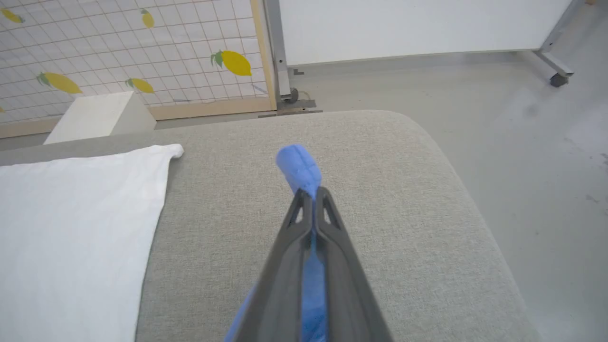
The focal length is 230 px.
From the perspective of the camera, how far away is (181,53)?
2.359 ft

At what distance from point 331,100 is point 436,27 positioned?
490 millimetres

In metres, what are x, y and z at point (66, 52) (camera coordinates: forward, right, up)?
(0.679, -0.725, 0.359)

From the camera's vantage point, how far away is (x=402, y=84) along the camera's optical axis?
100.2 centimetres

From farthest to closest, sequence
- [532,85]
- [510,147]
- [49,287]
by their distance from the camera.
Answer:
[532,85] → [510,147] → [49,287]

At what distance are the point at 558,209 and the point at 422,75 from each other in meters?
0.69

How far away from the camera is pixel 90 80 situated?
760 millimetres

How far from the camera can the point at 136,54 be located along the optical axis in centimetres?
70.9

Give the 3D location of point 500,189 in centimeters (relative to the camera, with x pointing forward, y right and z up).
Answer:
(68.1, 58.5, -5.8)

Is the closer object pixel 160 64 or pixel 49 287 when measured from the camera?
pixel 49 287

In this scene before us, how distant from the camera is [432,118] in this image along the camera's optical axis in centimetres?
87.1

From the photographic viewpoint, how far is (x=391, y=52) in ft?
3.15

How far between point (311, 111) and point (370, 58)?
13.86 inches

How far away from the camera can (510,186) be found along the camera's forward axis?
684 millimetres

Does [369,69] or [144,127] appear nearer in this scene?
[144,127]

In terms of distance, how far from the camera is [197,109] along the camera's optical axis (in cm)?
89.9

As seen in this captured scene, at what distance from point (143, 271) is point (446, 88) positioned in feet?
3.77

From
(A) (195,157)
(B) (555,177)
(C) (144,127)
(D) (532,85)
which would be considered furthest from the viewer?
(D) (532,85)

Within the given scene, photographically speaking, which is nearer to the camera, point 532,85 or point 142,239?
point 142,239

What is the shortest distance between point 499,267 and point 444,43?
1.03 meters

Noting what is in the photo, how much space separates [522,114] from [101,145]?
1.25 metres

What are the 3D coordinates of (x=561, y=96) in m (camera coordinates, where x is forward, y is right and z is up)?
(0.900, 1.047, 0.300)

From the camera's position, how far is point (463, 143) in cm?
79.4
